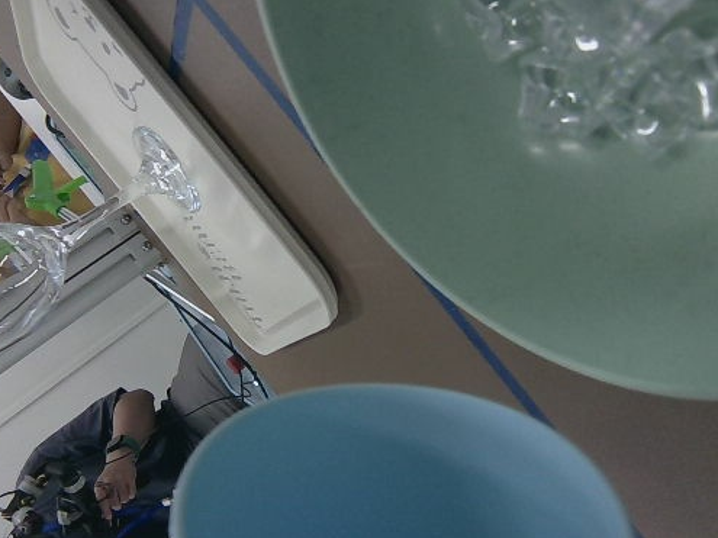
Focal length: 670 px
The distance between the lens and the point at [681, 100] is 15 cm.
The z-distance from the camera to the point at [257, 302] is 51 cm.
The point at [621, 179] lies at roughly 17 cm from the camera.
